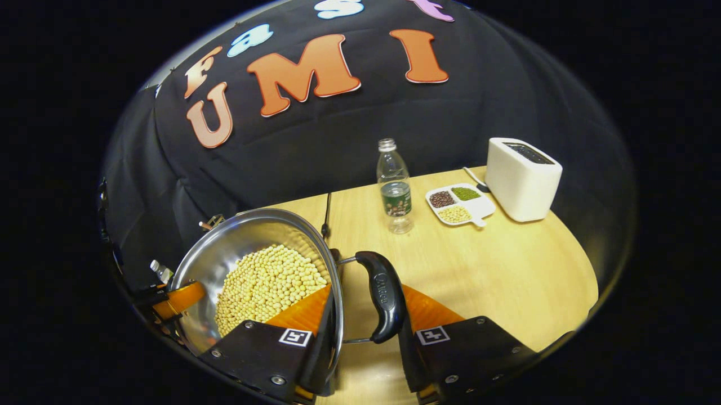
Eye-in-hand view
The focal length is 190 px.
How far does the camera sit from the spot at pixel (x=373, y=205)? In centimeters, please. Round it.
49 cm
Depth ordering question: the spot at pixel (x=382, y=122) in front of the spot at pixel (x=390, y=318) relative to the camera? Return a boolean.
False
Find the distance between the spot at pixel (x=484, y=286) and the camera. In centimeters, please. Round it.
22 cm
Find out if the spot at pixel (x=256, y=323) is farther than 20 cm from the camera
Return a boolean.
False
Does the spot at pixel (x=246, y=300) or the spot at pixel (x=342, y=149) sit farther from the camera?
The spot at pixel (x=342, y=149)
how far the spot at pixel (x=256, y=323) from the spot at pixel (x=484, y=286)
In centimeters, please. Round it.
32 cm
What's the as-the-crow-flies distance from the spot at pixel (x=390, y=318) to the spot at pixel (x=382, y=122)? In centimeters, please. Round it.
59 cm
